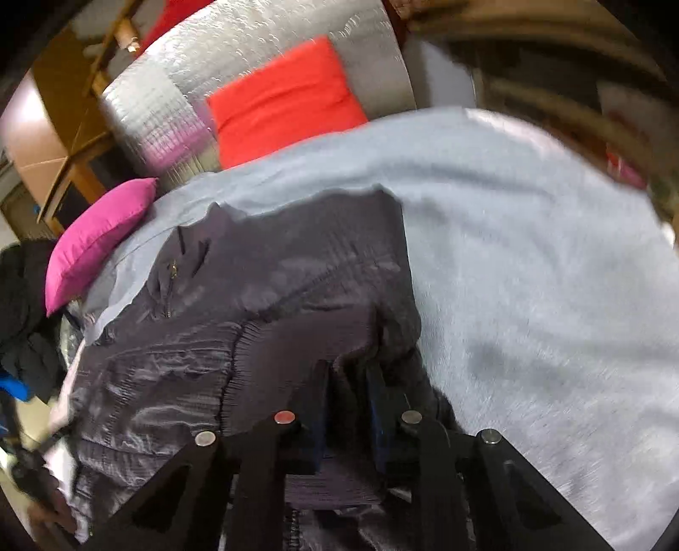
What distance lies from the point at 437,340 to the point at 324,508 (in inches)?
4.39

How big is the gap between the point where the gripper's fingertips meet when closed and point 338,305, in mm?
34

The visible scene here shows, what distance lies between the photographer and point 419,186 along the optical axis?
0.230 m

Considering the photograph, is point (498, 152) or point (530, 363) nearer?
point (530, 363)

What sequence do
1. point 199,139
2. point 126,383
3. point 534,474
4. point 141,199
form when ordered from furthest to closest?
1. point 199,139
2. point 141,199
3. point 126,383
4. point 534,474

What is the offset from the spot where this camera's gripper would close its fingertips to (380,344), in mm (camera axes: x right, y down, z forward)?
(15, -15, -13)

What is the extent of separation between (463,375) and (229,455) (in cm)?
12.3

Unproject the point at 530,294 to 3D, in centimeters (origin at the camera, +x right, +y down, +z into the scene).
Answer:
(12.3, -0.2, 14.0)

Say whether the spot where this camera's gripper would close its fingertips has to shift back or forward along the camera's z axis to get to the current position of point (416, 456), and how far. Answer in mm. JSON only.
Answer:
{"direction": "back", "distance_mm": 66}

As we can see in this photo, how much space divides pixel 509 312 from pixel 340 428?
0.400ft

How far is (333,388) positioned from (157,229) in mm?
531

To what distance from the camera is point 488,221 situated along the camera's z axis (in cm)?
18.2

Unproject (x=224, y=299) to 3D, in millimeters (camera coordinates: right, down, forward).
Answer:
(-100, 2, 203)

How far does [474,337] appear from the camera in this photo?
0.461ft

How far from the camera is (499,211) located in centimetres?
18.3

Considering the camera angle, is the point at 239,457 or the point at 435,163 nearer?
the point at 239,457

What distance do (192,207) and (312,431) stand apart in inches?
20.53

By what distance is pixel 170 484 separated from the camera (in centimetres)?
4.4

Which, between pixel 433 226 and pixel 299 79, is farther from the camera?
pixel 299 79

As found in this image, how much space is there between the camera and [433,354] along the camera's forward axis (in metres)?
0.145

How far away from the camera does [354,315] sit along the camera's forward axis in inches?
4.86

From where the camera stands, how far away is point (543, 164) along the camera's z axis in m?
0.199

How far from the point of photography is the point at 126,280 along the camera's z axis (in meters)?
0.424

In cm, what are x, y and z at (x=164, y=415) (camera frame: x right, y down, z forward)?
(-11.0, 7.2, 11.9)

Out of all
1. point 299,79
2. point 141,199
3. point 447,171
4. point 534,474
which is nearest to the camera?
point 534,474

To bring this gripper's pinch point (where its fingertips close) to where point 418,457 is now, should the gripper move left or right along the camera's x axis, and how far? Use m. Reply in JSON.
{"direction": "right", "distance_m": 0.019}

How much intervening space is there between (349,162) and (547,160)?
250mm
